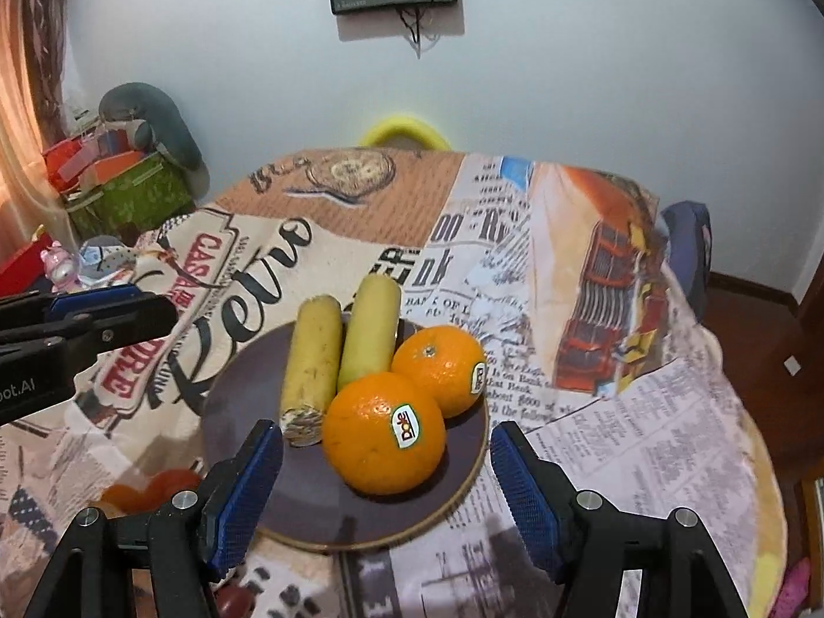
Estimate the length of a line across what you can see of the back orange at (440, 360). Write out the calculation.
Real size ≈ 5.9 cm
Endpoints: (411, 335), (480, 395)
Apparent size = √((480 − 411)² + (395 − 335)²) = 91 px
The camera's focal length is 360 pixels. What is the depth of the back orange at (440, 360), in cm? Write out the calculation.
Depth = focal length × real size / apparent size = 360 × 5.9 / 91 = 23.3 cm
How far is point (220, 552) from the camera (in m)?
0.06
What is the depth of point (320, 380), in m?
0.23
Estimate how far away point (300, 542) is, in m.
0.17
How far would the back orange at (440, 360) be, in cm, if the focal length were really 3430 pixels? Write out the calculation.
Depth = focal length × real size / apparent size = 3430 × 5.9 / 91 = 222.4 cm
